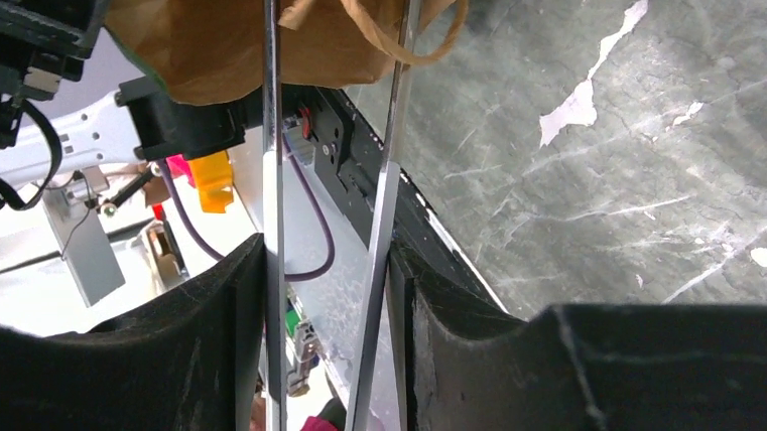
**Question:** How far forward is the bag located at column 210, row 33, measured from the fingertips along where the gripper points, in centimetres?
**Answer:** 8.1 cm forward.

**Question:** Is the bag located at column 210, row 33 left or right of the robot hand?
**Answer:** My answer: left.

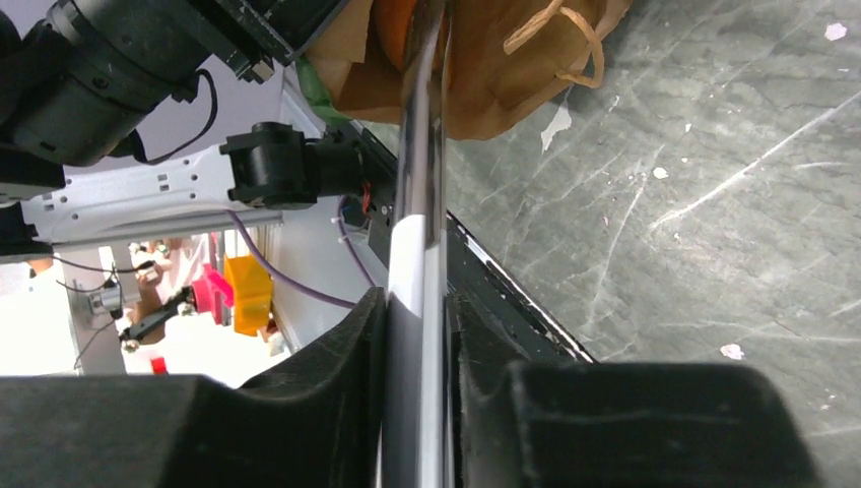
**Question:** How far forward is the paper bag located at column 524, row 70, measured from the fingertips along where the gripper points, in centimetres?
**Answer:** 19.5 cm forward.

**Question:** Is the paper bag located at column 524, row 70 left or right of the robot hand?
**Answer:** My answer: right.

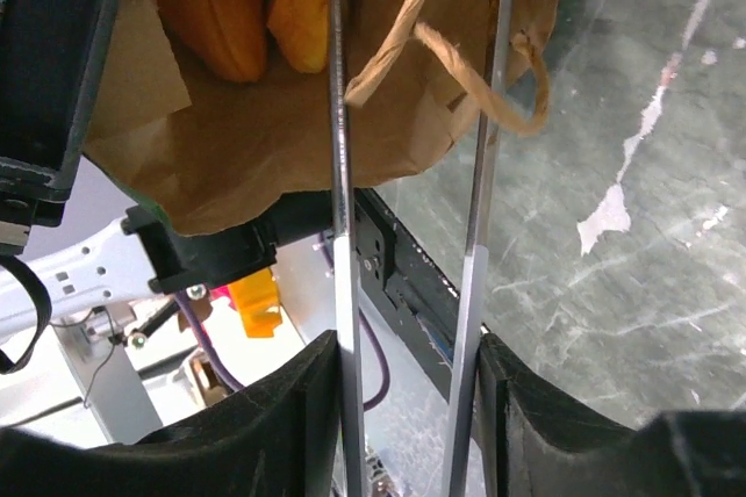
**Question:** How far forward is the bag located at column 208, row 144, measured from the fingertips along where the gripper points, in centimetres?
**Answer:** 7.1 cm forward.

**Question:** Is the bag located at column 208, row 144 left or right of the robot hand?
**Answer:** My answer: left.

